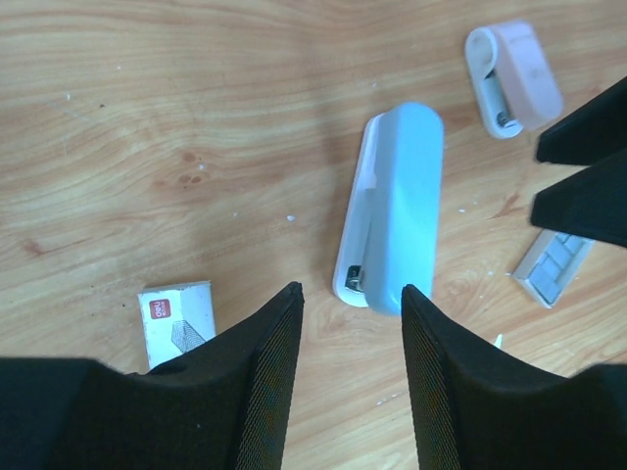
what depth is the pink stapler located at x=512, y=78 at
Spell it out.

twenty-two centimetres

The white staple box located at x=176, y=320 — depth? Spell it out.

twenty centimetres

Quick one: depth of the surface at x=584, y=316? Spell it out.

twenty-eight centimetres

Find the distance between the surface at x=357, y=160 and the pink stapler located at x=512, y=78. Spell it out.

ten centimetres

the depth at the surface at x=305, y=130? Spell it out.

twenty-three centimetres

